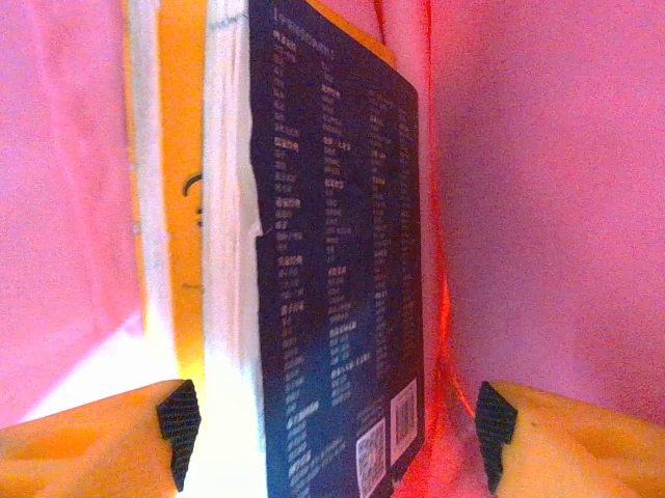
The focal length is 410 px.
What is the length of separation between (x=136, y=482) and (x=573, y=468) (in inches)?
2.70

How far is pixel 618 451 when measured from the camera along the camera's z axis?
0.227ft

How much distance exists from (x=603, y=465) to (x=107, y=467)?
0.236 ft

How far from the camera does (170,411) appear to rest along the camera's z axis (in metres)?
0.08

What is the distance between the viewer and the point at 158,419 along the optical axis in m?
0.08

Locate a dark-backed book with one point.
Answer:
(333,259)

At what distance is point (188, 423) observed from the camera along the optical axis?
90 mm

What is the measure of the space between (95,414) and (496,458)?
0.08 m

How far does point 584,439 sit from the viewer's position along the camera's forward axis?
0.231ft

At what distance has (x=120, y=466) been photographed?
6.3 cm

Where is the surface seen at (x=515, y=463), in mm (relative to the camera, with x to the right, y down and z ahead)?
(35, 40, 77)

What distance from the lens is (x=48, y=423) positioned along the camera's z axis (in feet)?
0.23

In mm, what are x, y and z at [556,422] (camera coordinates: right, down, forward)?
(39, 30, 70)

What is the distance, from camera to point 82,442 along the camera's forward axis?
0.07 m
